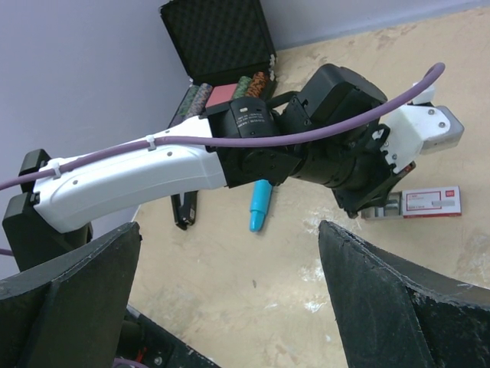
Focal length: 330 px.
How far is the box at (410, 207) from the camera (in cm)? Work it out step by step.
Physical size: about 4.0 cm
Opposite edges: (410, 190), (411, 218)
Size in the image = sqrt((411 - 410)^2 + (218 - 190)^2) = 28 px
Depth = focal length * physical size / size in the image = 330 * 4.0 / 28 = 47.1 cm
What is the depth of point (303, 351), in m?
0.465
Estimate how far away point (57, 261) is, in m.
0.097
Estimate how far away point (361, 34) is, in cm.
69.5
